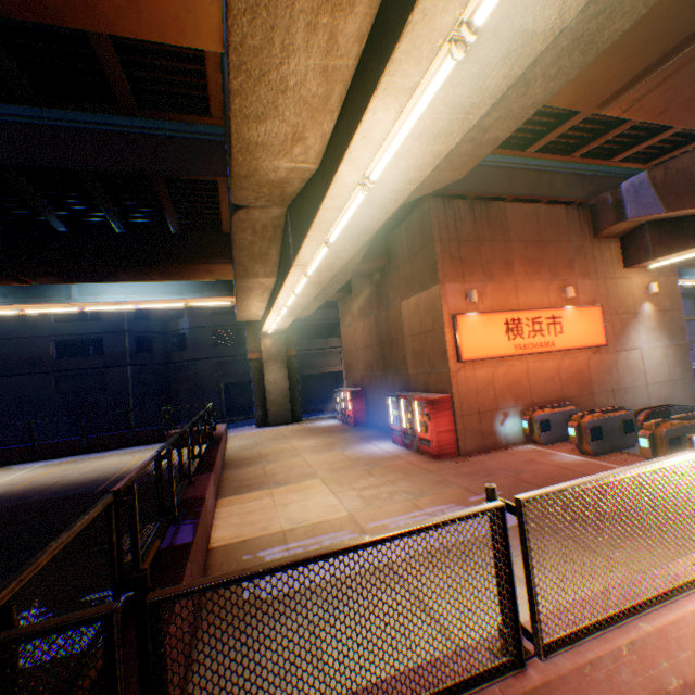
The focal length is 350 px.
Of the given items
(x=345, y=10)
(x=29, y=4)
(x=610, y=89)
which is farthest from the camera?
(x=610, y=89)

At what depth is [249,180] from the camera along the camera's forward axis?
6727 mm

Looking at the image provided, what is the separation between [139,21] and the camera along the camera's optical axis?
4133 mm

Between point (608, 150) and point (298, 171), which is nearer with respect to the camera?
point (298, 171)

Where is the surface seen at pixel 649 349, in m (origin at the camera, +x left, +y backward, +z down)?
(-12.74, -14.63, 0.07)

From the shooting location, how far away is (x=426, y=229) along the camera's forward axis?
12305 millimetres

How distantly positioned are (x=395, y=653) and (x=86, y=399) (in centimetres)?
3393

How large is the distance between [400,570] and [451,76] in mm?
6668

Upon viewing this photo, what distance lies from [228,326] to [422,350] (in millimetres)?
24611

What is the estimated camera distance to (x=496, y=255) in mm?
12672

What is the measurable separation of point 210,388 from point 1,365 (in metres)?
15.7

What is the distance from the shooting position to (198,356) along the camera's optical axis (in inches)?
1266

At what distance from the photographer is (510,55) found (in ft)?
11.3

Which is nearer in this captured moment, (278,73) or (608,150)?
(278,73)

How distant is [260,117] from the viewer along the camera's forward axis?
475 cm

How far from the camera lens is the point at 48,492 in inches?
491

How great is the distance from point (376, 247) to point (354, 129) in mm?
11013

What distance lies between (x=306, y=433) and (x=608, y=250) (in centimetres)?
1625

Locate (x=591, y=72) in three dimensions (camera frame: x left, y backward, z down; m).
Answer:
(-3.97, -5.66, -4.48)

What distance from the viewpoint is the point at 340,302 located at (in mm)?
22781

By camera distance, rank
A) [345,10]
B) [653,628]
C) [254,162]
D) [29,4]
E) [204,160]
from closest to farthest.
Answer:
[653,628]
[345,10]
[29,4]
[254,162]
[204,160]

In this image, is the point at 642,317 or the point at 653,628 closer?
the point at 653,628

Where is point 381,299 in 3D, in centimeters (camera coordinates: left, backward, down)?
(-162, -1647, -229)
